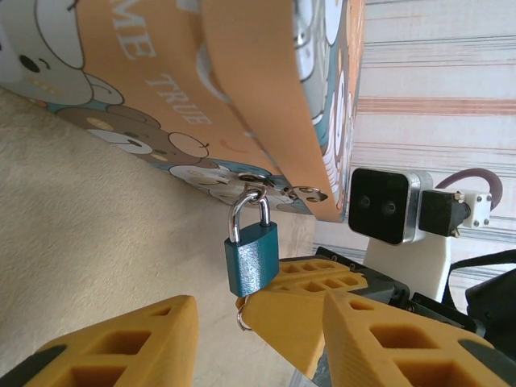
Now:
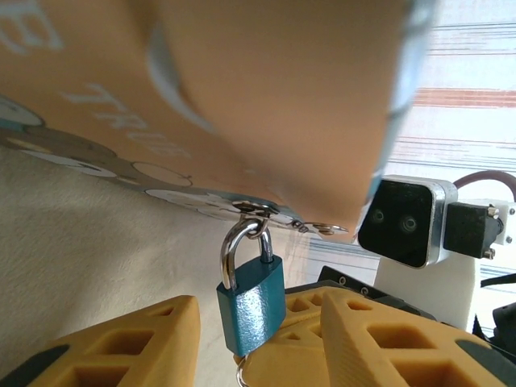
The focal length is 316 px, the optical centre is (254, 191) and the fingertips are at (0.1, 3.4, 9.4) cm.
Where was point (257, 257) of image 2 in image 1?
[257, 222]
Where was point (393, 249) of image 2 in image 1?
[375, 229]
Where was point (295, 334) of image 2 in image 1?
[286, 287]
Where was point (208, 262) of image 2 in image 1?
[215, 243]
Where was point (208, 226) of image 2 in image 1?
[216, 211]
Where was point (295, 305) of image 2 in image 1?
[289, 270]
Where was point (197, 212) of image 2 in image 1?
[209, 195]
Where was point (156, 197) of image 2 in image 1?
[176, 177]
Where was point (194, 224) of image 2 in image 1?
[206, 206]
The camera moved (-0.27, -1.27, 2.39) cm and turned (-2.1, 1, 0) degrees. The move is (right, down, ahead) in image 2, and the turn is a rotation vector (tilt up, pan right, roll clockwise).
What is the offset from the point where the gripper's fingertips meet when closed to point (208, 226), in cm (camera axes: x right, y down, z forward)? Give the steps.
Match in image 1: (216, 211)
Lens distortion: small
Without the rotation = (216, 211) rotated by (2.1, -1, 0) degrees = (210, 199)
Disparity in y = 199 - 226 = -27 px
Pixels from centre = 199 - 191 = 8 px
Depth = (focal length * move down - pixels from centre * move ahead) / disparity = (316 * (-1.27) - 8 * 2.39) / (-27) = (-401.32 - 19.12) / (-27) = -420.44 / (-27) = 15.6 cm
Right of the camera = (x - centre x) * depth / focal length = (208 - 254) * 15.6 / 316 = -2.3 cm
Down from the camera = (y - centre y) * depth / focal length = (226 - 191) * 15.6 / 316 = 1.7 cm
From the fingertips = (right, down, depth) - fingertips = (-2.3, 1.7, 15.6) - (0.1, 3.4, 9.4) = (-2.4, -1.7, 6.2) cm
Between the fingers? no
